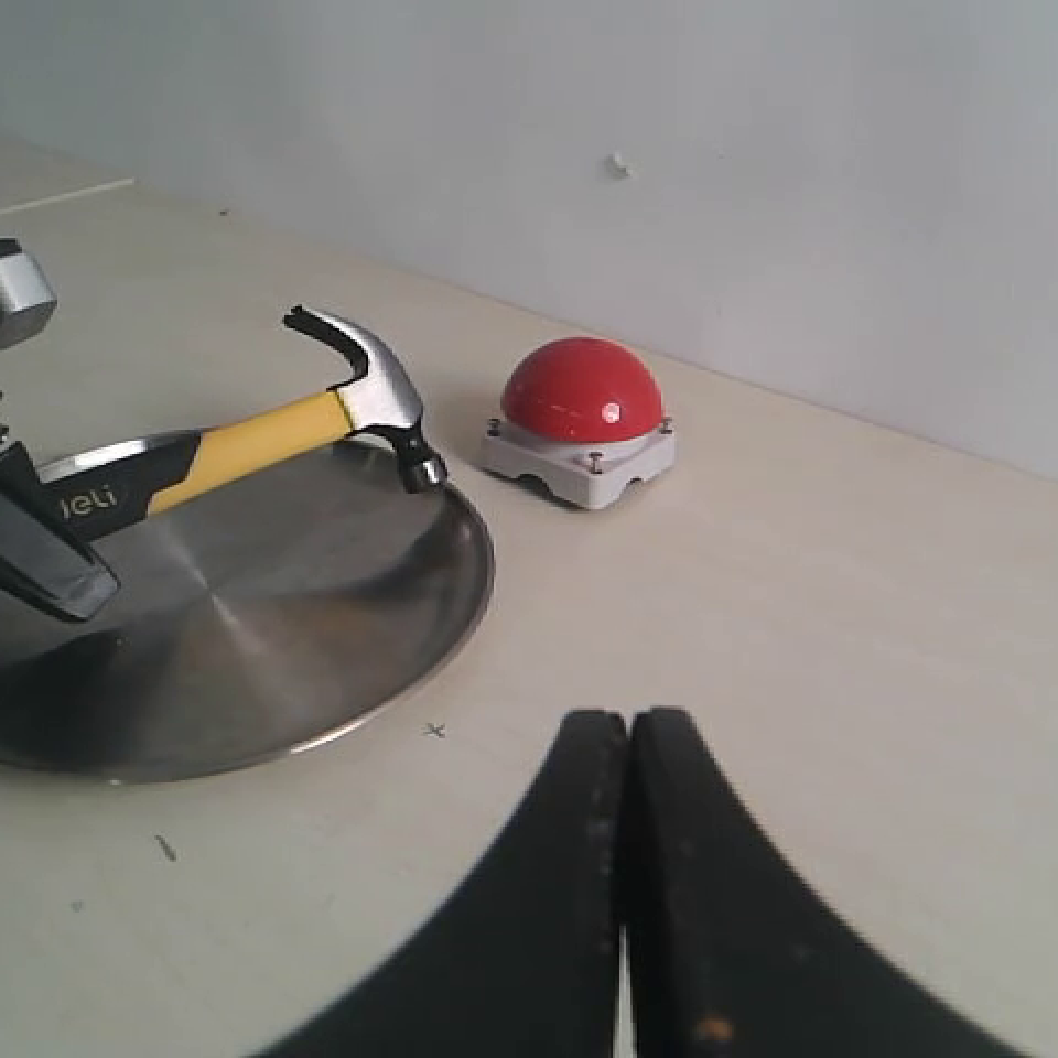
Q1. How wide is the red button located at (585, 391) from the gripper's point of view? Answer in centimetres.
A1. approximately 8.5 centimetres

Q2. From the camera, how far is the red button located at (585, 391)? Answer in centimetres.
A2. approximately 58.3 centimetres

